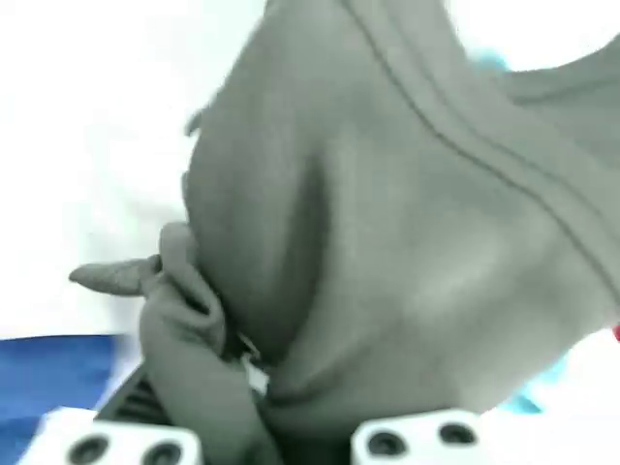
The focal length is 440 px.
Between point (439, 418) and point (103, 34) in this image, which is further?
point (103, 34)

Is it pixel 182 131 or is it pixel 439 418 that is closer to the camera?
pixel 439 418

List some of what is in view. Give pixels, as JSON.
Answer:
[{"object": "grey shirt", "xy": [388, 223]}]

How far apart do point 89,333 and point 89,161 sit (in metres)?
0.093

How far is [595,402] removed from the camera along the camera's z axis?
0.249 meters

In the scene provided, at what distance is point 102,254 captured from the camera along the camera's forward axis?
0.771 feet

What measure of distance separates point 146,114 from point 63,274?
0.097m

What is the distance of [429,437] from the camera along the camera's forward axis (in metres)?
0.073

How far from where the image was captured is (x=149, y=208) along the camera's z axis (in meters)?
0.231

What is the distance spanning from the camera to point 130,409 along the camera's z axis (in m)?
0.081

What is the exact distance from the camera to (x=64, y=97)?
22.0cm

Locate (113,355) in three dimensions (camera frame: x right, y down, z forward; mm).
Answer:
(-107, 67, 241)

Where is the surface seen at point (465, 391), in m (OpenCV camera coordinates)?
(0.027, 0.028, 0.076)

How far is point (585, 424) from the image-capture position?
25.0cm

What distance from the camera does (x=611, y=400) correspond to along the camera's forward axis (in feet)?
0.817

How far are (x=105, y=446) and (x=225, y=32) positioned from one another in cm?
19.3

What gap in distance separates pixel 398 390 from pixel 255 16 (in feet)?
0.634
